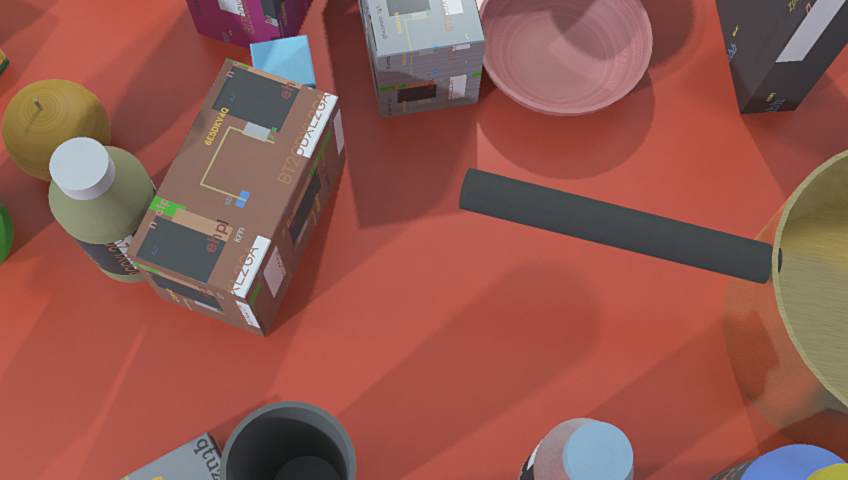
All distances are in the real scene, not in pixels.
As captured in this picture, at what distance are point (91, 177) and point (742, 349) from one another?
1.224 ft

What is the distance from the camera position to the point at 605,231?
1.675 ft

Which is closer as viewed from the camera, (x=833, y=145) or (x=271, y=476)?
(x=271, y=476)

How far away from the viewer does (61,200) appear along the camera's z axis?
20.75 inches

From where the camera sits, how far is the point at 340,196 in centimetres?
63.2

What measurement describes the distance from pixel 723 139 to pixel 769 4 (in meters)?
0.094

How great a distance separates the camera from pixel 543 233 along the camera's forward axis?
2.054 ft

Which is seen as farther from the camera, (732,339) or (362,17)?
(362,17)

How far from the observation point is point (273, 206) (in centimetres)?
53.9

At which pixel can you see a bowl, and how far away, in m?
(565, 51), 0.668 m

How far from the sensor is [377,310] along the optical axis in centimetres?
60.7

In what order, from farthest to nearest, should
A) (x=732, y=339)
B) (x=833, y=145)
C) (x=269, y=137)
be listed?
(x=833, y=145)
(x=732, y=339)
(x=269, y=137)

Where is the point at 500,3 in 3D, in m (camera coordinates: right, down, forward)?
(0.051, -0.157, 0.661)

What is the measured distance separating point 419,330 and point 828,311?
250 mm

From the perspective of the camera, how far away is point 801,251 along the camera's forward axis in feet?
2.036

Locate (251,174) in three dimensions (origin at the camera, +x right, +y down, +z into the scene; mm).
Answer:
(-95, -36, 545)

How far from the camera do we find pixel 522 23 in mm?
673

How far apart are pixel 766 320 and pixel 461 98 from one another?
0.238 m

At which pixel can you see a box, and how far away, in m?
(242, 197), 0.541 m
